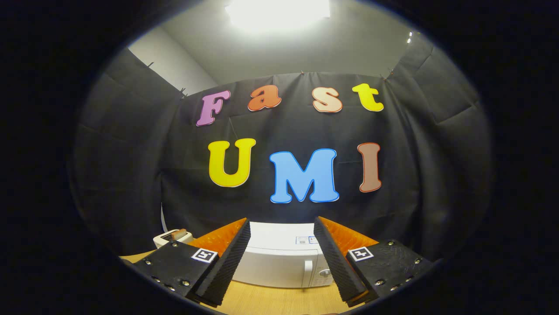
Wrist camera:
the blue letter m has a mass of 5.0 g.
Need to know if point [337, 86] is further from the camera than the point at pixel [281, 258]. (Y/N)
=> Y.
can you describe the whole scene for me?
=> a two-fingered gripper points toward a black cloth backdrop with big colorful letters spelling "fast umi". below the backdrop there's a white boxy object on a light wooden-looking surface, and a bright light shines from the ceiling.
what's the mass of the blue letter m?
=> the blue letter m has a mass of 5.0 g.
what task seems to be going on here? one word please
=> unclear
Is the separation between point [325, 66] and the camera under 290 centimeters? (Y/N)
=> Y.
Please estimate how far the point at pixel [281, 258] lies from point [325, 66]. (in centimetres) Roughly is fine. Just the number.
=> 262
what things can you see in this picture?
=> i can see colorful letters, a black cloth backdrop, a white boxy object, a bright ceiling light and two gripper fingers with square markers.
What depth does the camera see point [313, 176] at, in centimetres? Roughly is fine. Just the number.
=> 68
